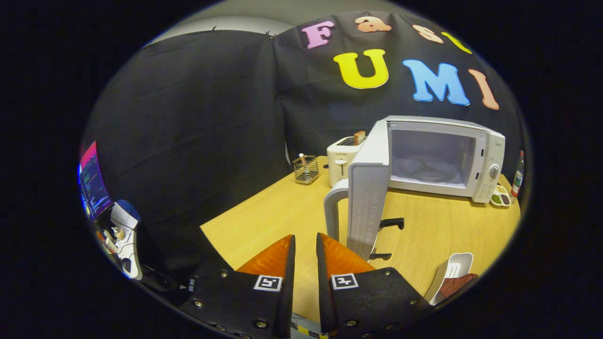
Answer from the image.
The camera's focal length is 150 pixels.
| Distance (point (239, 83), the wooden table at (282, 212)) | 0.86 meters |
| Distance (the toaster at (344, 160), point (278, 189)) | 0.30 meters |
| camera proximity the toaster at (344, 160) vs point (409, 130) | Point (409, 130) |
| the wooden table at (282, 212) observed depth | 0.45 meters |
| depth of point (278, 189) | 0.61 meters |
